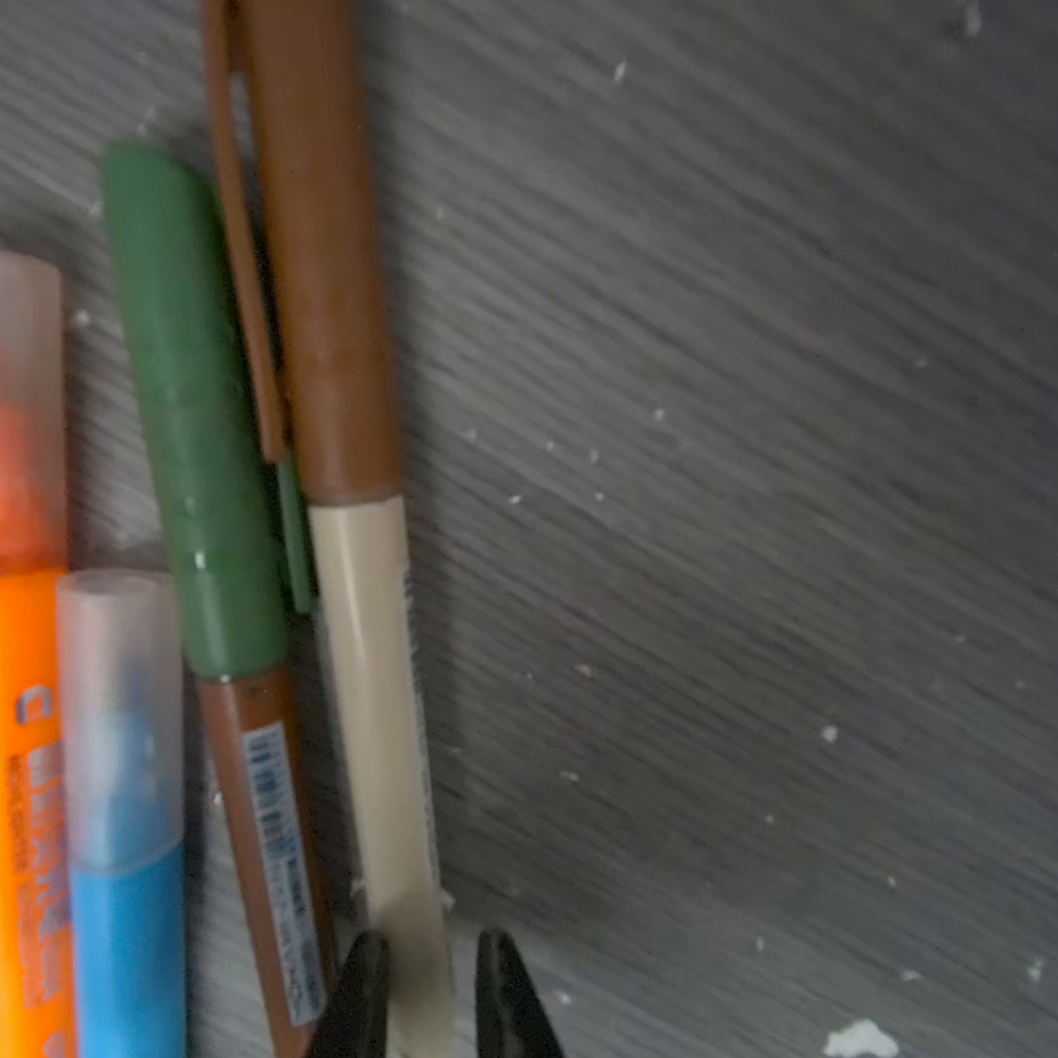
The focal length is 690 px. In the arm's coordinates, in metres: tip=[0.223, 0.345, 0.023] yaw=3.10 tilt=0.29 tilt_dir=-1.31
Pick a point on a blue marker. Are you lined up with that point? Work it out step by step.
Blue marker: at (116, 607)
Where the gripper would land: (438, 910)
Error right in the image ≈ -0.039 m
Error up in the image ≈ 0.047 m
Image right, in the arm's axes = (cos(yaw), sin(yaw)) = (cos(3.10), sin(3.10)) = (-0.999, 0.042)
Image up, in the arm's axes = (-sin(yaw), cos(yaw)) = (-0.042, -0.999)
Move = error right × image right + error up × image up = -0.039 × (-0.999, 0.042) + 0.047 × (-0.042, -0.999) = (0.037, -0.049) m
New position = tip + move = (0.223, 0.345) + (0.037, -0.049) = (0.260, 0.296) m
Length of the move = √(0.037² + (-0.049)²) = 0.061 m
Lined up (within 0.02 m)? 0.061 ≥ 0.02, so no
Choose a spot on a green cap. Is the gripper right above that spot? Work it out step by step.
Green cap: at (231, 514)
Where the gripper would land: (438, 910)
Error right in the image ≈ -0.023 m
Error up in the image ≈ 0.058 m
Image right, in the arm's axes = (cos(yaw), sin(yaw)) = (cos(3.10), sin(3.10)) = (-0.999, 0.042)
Image up, in the arm's axes = (-sin(yaw), cos(yaw)) = (-0.042, -0.999)
Move = error right × image right + error up × image up = -0.023 × (-0.999, 0.042) + 0.058 × (-0.042, -0.999) = (0.021, -0.059) m
New position = tip + move = (0.223, 0.345) + (0.021, -0.059) = (0.244, 0.286) m
Length of the move = √(0.021² + (-0.059)²) = 0.063 m
Lined up (within 0.02 m)? 0.063 ≥ 0.02, so no
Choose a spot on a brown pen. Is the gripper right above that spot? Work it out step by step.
Brown pen: at (279, 39)
Where the gripper would land: (438, 910)
Error right in the image ≈ -0.015 m
Error up in the image ≈ 0.105 m
Image right, in the arm's axes = (cos(yaw), sin(yaw)) = (cos(3.10), sin(3.10)) = (-0.999, 0.042)
Image up, in the arm's axes = (-sin(yaw), cos(yaw)) = (-0.042, -0.999)
Move = error right × image right + error up × image up = -0.015 × (-0.999, 0.042) + 0.105 × (-0.042, -0.999) = (0.011, -0.106) m
New position = tip + move = (0.223, 0.345) + (0.011, -0.106) = (0.234, 0.239) m
Length of the move = √(0.011² + (-0.106)²) = 0.107 m
Lined up (within 0.02 m)? 0.107 ≥ 0.02, so no
